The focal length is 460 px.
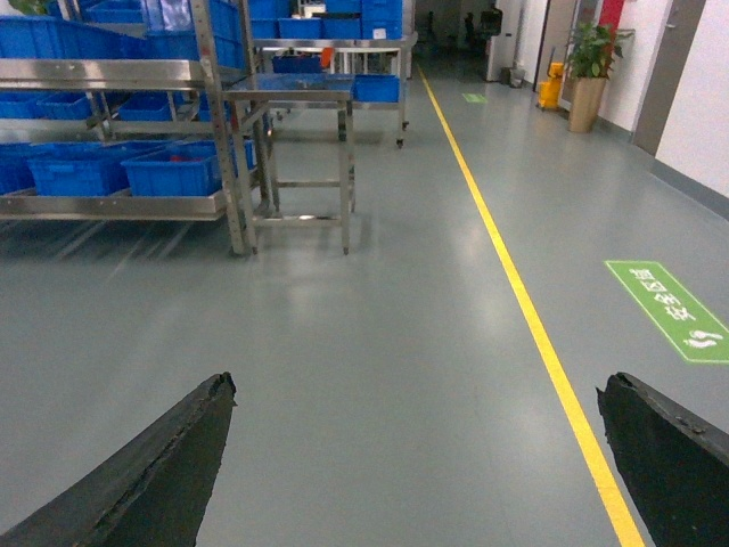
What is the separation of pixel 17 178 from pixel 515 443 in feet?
7.711

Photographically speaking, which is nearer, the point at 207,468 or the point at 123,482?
the point at 123,482

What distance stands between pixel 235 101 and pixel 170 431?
2.064 metres

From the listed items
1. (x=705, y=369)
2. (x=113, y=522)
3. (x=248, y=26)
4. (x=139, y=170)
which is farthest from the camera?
(x=248, y=26)

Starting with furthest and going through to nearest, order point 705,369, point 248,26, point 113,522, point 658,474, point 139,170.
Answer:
point 248,26 → point 139,170 → point 705,369 → point 658,474 → point 113,522

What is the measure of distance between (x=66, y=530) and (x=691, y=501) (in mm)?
94

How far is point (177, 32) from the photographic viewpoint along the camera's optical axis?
2085 mm

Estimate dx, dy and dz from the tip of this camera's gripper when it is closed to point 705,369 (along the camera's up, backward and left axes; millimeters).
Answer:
(-280, -1485, -1151)

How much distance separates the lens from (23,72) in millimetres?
1732

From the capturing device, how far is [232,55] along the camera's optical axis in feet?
7.649

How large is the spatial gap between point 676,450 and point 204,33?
6.774 ft

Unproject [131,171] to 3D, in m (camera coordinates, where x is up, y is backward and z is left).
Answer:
(0.479, -1.963, 1.034)

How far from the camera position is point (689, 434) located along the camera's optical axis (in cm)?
7.9

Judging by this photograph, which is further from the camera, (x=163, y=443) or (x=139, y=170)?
(x=139, y=170)

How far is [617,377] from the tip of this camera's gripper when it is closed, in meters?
0.043

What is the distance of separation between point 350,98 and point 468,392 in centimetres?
131.2

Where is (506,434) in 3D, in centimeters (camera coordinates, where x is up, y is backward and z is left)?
(-44.4, -133.6, -39.2)

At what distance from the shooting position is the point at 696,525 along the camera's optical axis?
7.5cm

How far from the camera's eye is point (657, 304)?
1.939 meters

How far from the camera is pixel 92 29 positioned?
1.914m

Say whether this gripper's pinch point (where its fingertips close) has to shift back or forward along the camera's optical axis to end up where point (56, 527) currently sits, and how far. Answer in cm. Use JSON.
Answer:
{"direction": "back", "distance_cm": 4.1}

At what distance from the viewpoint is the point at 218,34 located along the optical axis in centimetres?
211.0

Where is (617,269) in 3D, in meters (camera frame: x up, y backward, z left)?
(0.064, -2.196, -1.181)

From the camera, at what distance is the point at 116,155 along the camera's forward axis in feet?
7.689

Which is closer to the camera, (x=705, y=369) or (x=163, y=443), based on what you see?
(x=163, y=443)

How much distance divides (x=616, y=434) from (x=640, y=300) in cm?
217.1

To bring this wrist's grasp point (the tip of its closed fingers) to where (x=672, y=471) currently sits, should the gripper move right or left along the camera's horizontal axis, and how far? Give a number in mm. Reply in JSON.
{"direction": "right", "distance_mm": 43}
